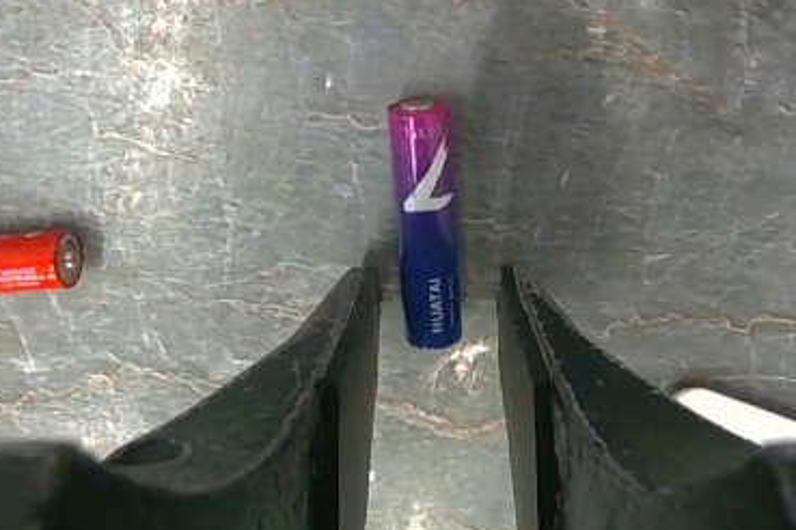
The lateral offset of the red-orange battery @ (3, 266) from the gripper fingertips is 7 centimetres left.
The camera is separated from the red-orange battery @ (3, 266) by 14 centimetres.
